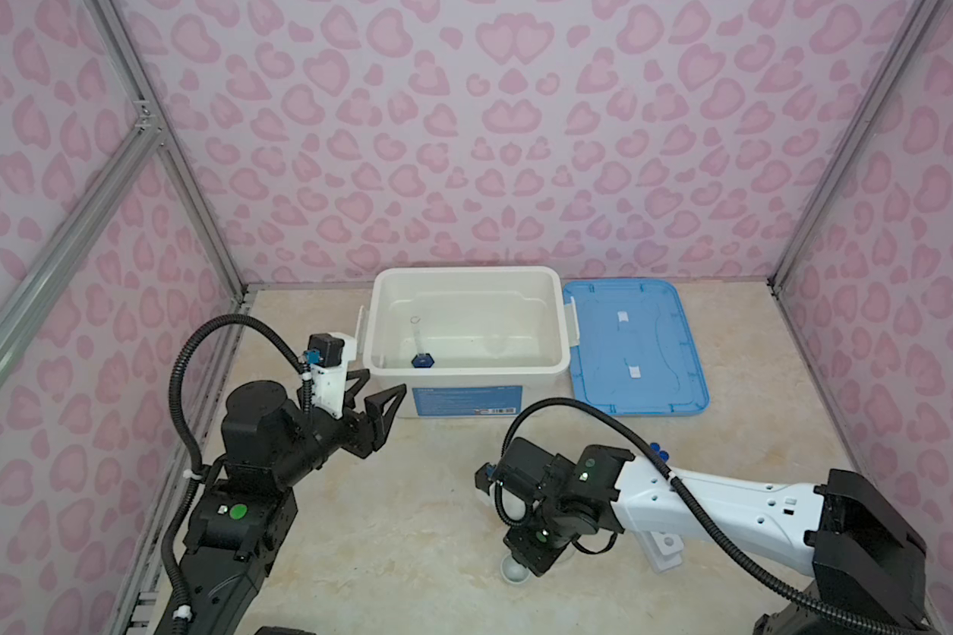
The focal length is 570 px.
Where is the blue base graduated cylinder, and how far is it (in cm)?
(421, 360), 108.9 cm
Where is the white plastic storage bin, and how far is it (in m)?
(471, 342), 1.125 m
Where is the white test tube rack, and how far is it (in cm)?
(665, 548), 82.6 cm
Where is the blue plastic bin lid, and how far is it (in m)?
(635, 353), 1.106 m
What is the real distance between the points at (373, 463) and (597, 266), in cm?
63.3
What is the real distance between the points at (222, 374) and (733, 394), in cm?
97.4
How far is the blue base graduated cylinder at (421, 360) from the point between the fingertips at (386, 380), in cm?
35.7
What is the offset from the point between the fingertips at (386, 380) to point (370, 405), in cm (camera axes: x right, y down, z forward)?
-0.3, 2.0, -8.6
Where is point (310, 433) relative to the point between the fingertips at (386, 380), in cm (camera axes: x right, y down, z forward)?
-6.3, 4.7, -11.5
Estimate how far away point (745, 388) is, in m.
1.059
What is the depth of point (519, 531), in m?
0.716
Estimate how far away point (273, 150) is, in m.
1.023
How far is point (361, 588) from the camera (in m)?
0.837
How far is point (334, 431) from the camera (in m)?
0.637
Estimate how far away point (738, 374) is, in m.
1.080
